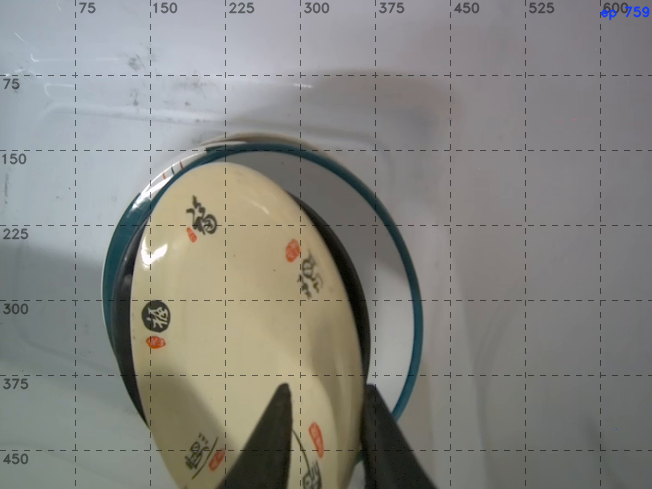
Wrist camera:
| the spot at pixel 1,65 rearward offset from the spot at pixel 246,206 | 0.124 m |
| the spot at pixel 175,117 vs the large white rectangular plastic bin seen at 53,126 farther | the large white rectangular plastic bin seen at 53,126 |
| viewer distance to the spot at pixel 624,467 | 0.167 m |
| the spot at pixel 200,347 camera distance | 0.133 m |
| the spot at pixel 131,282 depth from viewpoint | 0.155 m |
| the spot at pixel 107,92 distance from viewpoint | 0.217 m |
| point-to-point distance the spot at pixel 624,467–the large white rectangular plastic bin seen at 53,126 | 0.470 m |
